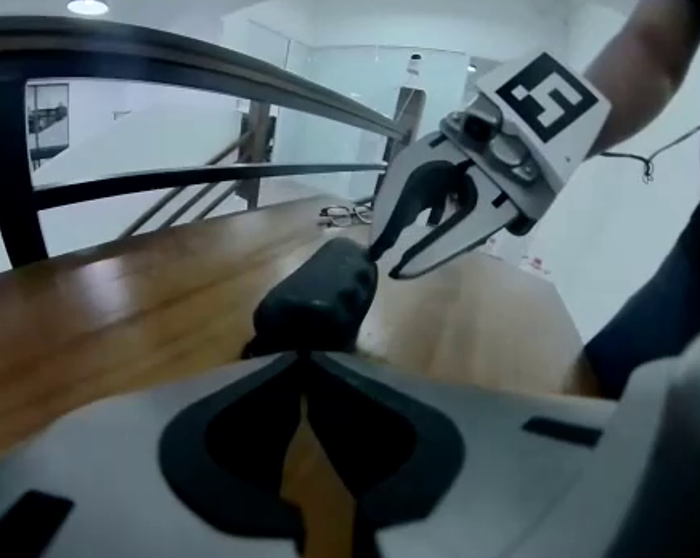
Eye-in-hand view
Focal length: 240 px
How far away from the viewer does the spot at pixel 347,90 sit?
About 3034 mm from the camera.
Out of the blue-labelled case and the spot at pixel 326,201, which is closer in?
The camera can't see the blue-labelled case from here.
